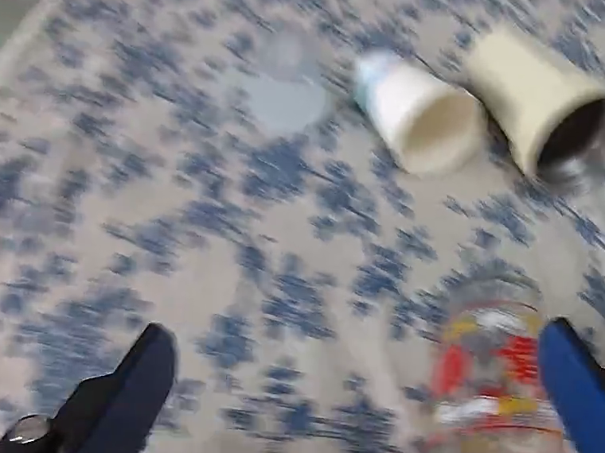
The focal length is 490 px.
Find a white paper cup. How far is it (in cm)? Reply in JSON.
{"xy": [431, 124], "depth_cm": 33.6}
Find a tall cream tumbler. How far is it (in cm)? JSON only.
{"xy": [542, 117], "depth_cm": 30.3}
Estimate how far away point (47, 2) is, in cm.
53.8
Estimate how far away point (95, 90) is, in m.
0.404
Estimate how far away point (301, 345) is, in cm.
25.8
